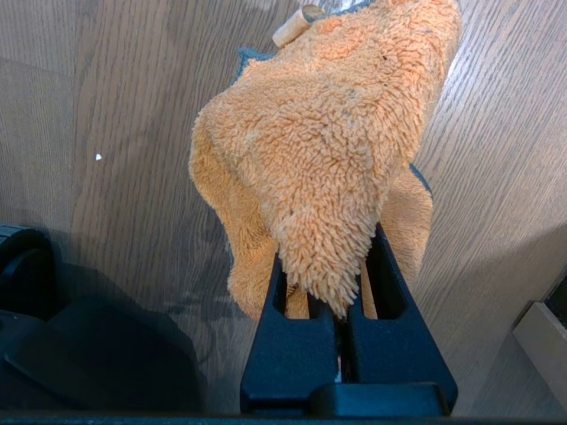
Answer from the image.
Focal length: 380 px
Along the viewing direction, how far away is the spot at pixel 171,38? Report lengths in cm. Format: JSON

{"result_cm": 37.7}

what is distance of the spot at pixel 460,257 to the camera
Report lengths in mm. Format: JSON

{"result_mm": 449}

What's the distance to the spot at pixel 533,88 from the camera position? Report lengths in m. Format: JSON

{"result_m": 0.360}

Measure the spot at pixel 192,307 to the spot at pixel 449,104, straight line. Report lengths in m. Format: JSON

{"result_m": 0.406}

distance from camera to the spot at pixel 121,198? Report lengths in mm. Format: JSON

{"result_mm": 466}

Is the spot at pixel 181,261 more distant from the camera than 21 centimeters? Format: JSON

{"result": true}

